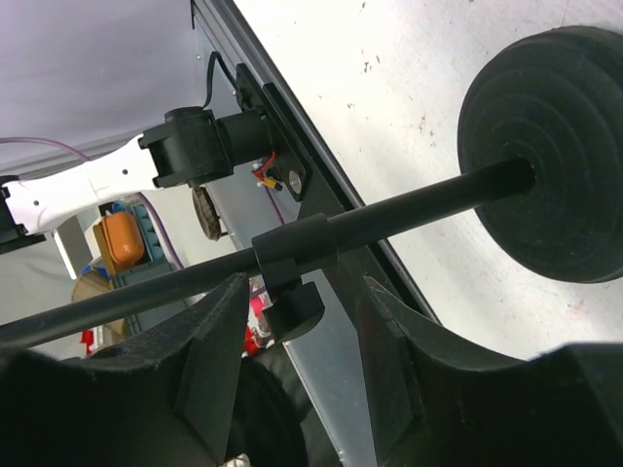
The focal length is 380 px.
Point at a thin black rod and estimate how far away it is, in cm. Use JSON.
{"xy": [46, 326], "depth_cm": 14.3}
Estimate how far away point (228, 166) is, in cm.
46.4
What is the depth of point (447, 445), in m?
0.061
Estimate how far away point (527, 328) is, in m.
0.246
